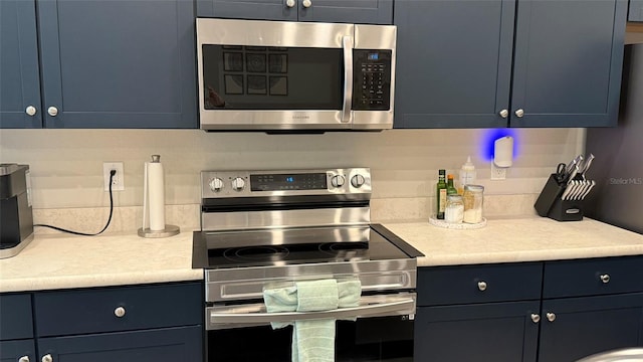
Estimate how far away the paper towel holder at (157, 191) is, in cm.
213.3
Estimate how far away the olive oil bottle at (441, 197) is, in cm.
242.0
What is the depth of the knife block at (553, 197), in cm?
244.9
